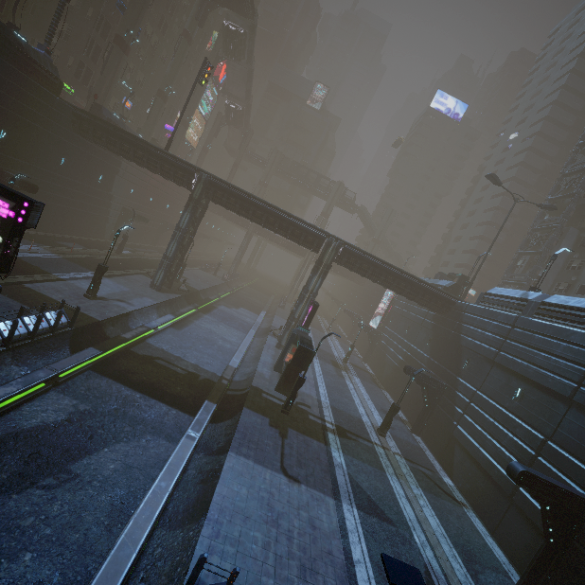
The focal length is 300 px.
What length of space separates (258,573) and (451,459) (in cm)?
1758

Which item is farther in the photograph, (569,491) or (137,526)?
(569,491)

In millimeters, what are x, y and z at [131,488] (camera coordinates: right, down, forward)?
(-5555, 6771, 10494)

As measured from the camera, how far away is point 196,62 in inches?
2255

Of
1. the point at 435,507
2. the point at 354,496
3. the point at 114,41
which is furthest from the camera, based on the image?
the point at 114,41

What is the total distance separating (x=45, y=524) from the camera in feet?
27.5

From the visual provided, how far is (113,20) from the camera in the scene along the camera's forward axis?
3749 centimetres

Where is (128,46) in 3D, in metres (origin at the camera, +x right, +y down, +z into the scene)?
(-18.87, -28.25, 34.89)

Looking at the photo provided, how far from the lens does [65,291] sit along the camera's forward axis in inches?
792

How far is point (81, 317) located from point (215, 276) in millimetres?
35262

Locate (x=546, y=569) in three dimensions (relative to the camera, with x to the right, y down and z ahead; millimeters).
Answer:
(10790, 11751, 12812)

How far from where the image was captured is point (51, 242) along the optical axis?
1117 inches

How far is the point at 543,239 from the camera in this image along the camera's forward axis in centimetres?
3870

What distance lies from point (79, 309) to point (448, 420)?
25.4 m

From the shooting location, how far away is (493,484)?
17281 millimetres

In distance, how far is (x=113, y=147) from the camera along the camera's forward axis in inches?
1094

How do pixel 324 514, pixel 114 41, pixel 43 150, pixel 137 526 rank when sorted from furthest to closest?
1. pixel 114 41
2. pixel 43 150
3. pixel 324 514
4. pixel 137 526

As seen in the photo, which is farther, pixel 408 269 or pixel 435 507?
pixel 408 269

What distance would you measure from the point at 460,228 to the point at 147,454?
72.5 meters

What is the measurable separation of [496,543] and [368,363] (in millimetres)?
27274

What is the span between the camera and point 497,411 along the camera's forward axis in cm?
1900

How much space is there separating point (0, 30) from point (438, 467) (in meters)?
41.9

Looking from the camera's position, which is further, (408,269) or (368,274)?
(408,269)
